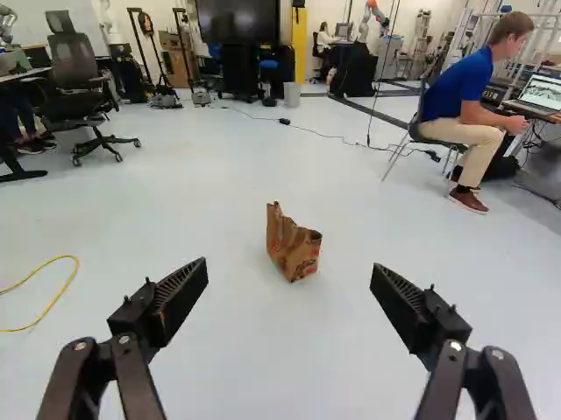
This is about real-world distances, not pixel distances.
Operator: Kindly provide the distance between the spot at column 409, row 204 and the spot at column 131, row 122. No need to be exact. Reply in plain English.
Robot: The distance of the spot at column 409, row 204 from the spot at column 131, row 122 is about 4.0 meters.
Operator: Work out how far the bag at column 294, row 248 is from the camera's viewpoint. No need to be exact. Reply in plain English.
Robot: The z-distance from the camera to the bag at column 294, row 248 is 1.1 meters.
